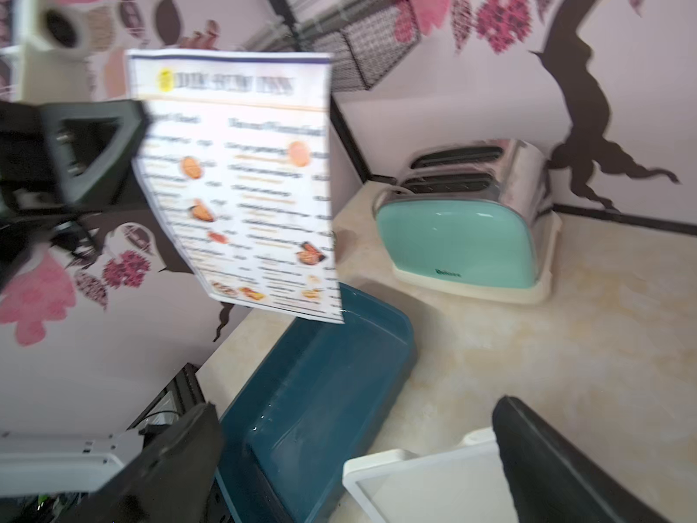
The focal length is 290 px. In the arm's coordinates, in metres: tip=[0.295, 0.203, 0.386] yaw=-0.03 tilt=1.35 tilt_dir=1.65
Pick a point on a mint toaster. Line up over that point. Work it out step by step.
Mint toaster: at (461, 234)
Spot straight below the gripper: below the image
Gap right in the image ~ 0.068 m
Gap up in the image ~ 0.301 m
Image right, in the arm's axes = (cos(yaw), sin(yaw)) = (cos(-0.03), sin(-0.03)) = (1.000, -0.030)
Image up, in the arm's axes = (-sin(yaw), cos(yaw)) = (0.030, 1.000)
Move = gap right * image right + gap up * image up = 0.068 * (1.000, -0.030) + 0.301 * (0.030, 1.000) = (0.077, 0.299) m
Target = tip + move = (0.295, 0.203) + (0.077, 0.299) = (0.372, 0.502) m
Distance to move = sqrt(0.077**2 + 0.299**2) = 0.309 m
Already lined up (within 0.02 m)? 0.309 >= 0.02, so no
